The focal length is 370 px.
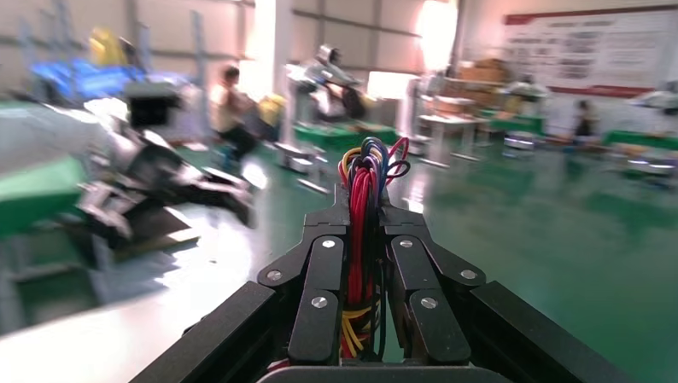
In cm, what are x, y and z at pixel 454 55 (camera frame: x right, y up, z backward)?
(204.5, 241.9, -657.8)

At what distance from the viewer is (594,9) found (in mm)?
5355

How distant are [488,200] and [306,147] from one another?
7.000 ft

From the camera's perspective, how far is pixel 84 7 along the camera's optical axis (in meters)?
3.66

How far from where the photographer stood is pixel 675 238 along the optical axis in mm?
3288

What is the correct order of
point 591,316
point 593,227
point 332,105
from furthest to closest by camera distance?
point 332,105 > point 593,227 > point 591,316

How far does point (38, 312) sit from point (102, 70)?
6.812 ft

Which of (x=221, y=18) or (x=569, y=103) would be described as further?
(x=569, y=103)

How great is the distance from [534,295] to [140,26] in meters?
4.49

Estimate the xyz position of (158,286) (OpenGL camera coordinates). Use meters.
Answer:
(-0.803, -0.421, -1.643)

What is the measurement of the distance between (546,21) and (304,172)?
4498 mm

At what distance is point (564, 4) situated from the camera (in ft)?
18.16

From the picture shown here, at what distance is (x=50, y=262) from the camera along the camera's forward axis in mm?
2291

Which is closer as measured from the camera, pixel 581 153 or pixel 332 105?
pixel 332 105

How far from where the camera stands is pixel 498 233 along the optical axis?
325.2 centimetres

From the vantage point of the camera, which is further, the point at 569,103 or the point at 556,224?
the point at 569,103

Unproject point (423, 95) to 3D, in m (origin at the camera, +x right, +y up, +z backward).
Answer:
(1.345, 1.531, -5.909)

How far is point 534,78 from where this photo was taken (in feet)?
19.69

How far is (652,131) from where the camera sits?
530.8 centimetres

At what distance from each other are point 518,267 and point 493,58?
469.6 centimetres

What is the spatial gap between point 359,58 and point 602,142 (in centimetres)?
394.9

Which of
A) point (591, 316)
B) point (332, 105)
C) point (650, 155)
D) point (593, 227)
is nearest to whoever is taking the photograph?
point (591, 316)

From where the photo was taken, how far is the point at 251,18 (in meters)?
4.66
